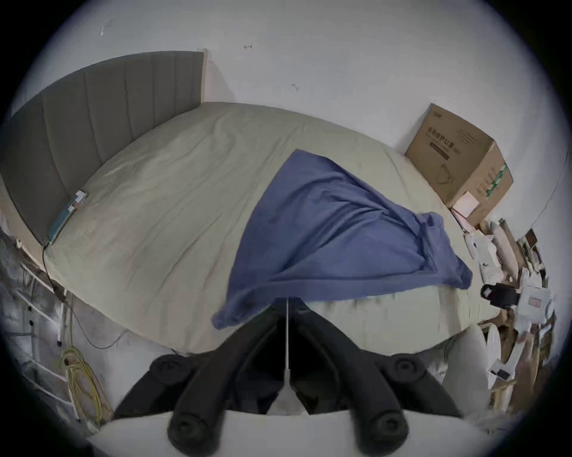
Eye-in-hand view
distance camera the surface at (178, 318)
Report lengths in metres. 0.165 m
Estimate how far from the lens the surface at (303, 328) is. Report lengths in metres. 0.074 m
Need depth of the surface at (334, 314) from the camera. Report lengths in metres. 0.214 m
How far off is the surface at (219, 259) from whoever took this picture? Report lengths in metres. 0.227 m
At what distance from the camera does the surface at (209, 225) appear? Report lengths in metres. 0.259 m
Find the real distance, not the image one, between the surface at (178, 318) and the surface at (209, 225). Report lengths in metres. 0.152 m
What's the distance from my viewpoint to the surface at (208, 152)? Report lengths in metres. 0.397 m
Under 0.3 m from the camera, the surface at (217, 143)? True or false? false
